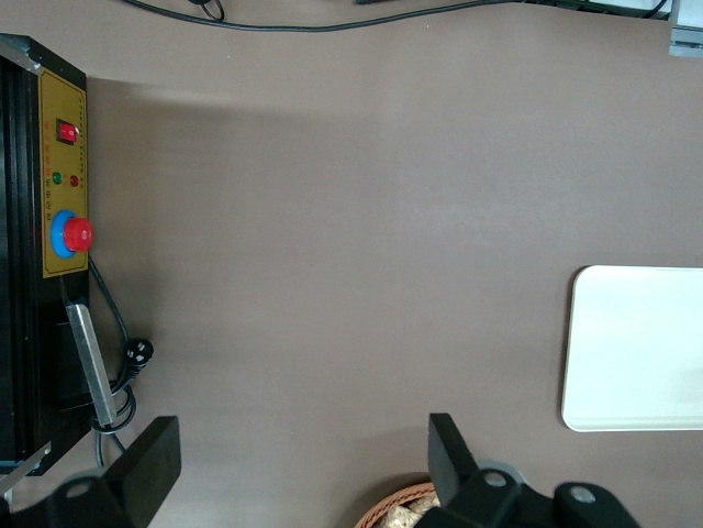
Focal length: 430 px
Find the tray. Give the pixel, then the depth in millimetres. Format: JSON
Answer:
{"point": [637, 342], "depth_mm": 647}
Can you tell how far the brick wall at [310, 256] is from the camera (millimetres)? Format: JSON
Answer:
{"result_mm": null}
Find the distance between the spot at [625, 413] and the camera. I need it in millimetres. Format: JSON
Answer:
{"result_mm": 659}
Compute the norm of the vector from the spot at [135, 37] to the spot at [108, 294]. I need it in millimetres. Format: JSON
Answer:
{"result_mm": 328}
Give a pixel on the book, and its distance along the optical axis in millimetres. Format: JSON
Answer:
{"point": null, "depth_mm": null}
